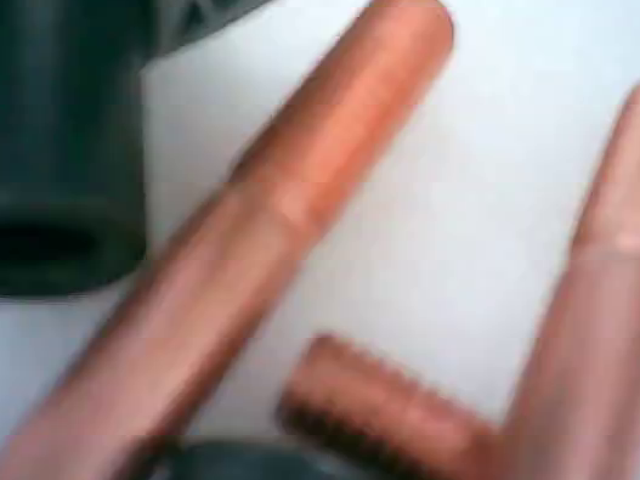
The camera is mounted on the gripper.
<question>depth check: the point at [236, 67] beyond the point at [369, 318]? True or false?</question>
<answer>False.</answer>
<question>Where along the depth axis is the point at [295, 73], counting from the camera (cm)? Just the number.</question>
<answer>11.9</answer>
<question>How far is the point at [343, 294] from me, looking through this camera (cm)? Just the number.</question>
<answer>14.5</answer>
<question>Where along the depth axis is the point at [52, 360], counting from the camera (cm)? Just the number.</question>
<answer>14.6</answer>
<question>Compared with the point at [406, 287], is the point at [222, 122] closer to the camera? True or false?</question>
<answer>True.</answer>
